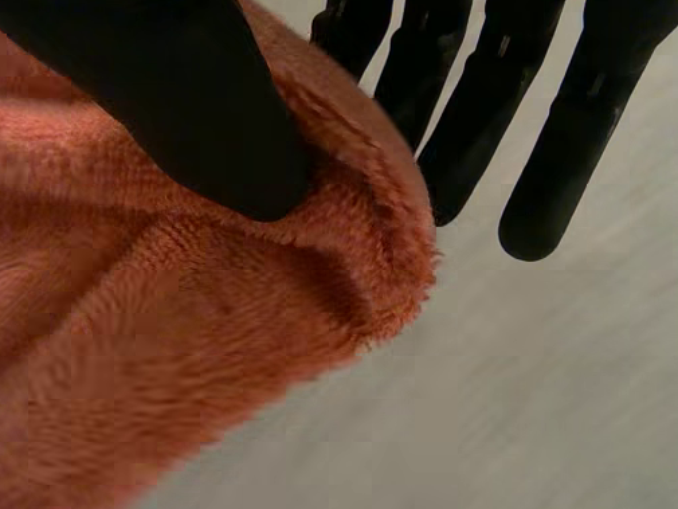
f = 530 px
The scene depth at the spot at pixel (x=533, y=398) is 20.2 in.
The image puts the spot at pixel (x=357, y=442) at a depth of 20.4 in.
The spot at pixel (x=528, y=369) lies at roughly 20.6 in from the camera.
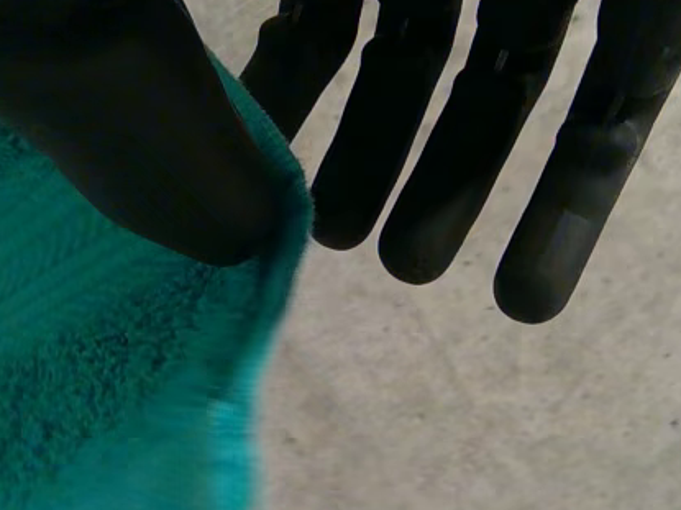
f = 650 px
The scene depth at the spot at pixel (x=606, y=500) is 25.4 in.
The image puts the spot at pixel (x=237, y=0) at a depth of 27.5 in.
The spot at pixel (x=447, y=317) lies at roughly 26.3 in from the camera.
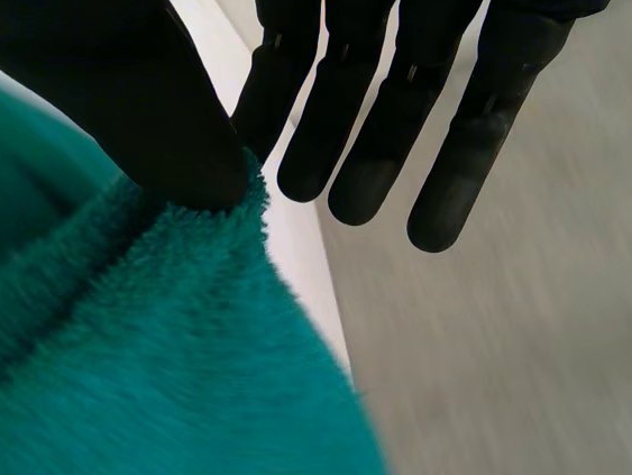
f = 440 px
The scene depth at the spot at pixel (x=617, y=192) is 25.7 in.
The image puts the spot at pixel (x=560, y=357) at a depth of 23.4 in.
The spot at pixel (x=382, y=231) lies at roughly 30.4 in from the camera.
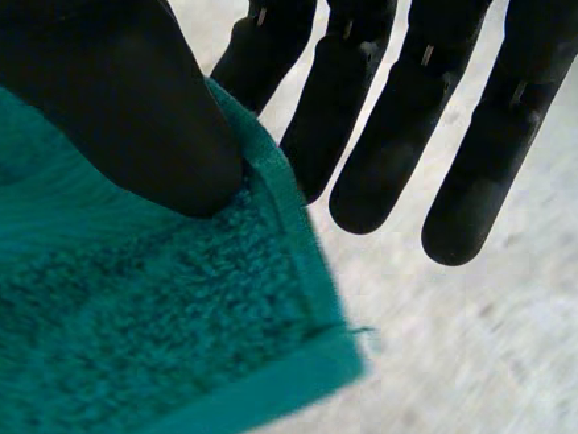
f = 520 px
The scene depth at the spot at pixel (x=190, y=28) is 27.4 in.
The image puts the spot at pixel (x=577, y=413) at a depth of 24.8 in.
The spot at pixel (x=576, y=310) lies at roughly 27.9 in from the camera.
